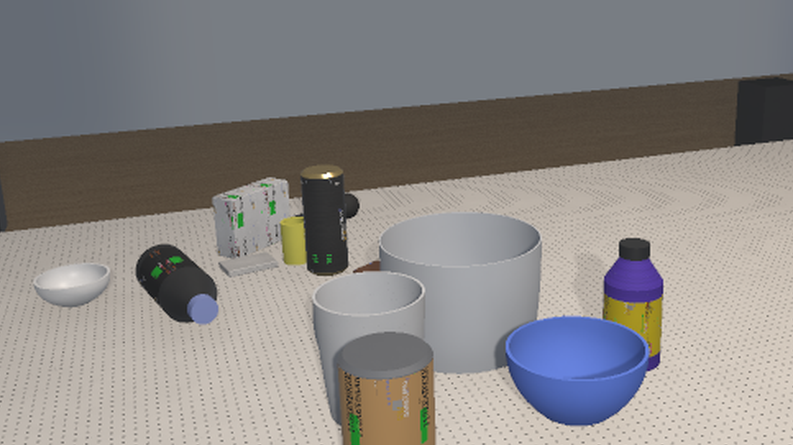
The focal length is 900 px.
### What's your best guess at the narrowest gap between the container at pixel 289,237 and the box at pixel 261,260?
1.1 centimetres

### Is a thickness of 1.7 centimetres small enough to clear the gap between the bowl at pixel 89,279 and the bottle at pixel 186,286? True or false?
true

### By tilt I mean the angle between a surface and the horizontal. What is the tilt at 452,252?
87 degrees

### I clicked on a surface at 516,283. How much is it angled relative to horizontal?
89 degrees

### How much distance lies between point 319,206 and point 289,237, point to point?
8.5 centimetres

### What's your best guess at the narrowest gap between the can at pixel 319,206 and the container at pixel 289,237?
1.3 centimetres

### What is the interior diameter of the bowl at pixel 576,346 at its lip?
12.2 centimetres

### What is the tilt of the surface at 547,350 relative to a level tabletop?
66 degrees

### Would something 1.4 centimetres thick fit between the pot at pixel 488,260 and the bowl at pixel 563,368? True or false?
true

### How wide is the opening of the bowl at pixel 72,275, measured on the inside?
7.7 centimetres

